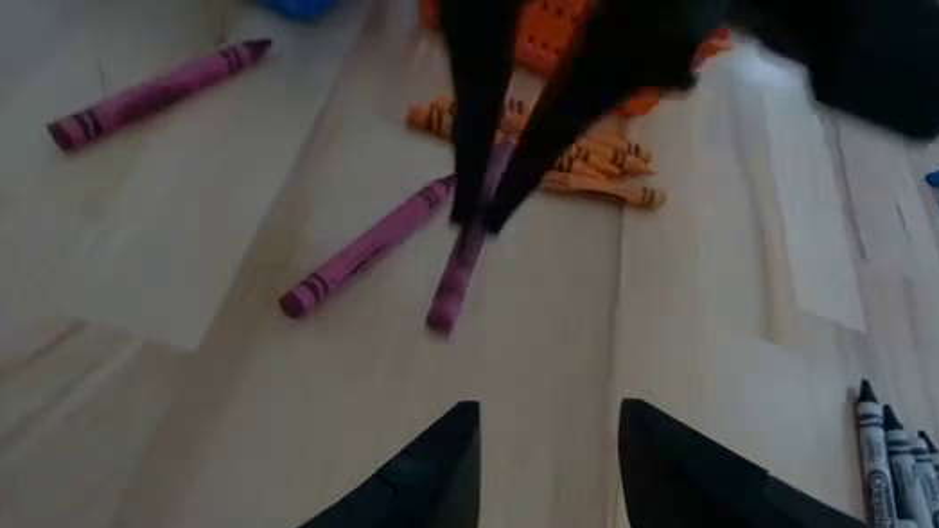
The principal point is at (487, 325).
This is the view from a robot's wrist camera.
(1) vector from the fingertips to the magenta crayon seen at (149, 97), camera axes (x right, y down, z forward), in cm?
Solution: (-13.3, -10.0, 9.9)
